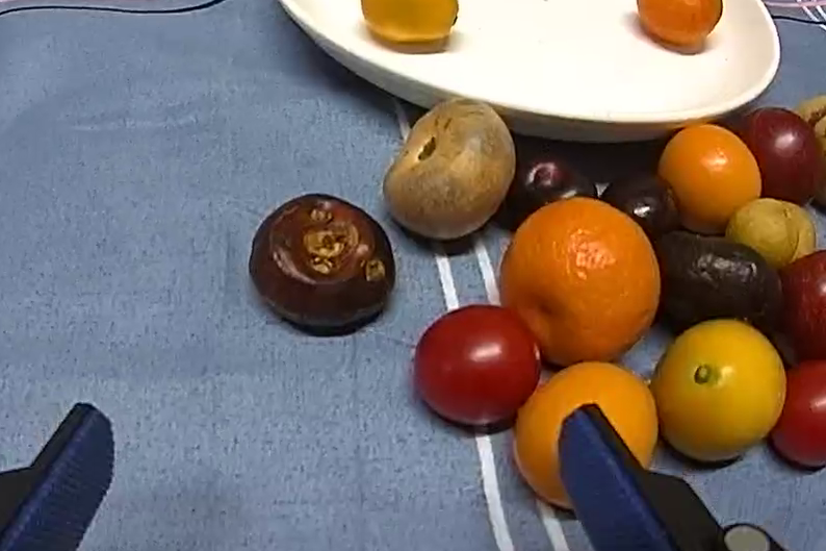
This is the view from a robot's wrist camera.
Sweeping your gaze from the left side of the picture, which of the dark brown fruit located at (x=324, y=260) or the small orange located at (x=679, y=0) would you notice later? the small orange
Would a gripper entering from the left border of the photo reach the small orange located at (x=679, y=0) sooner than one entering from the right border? no
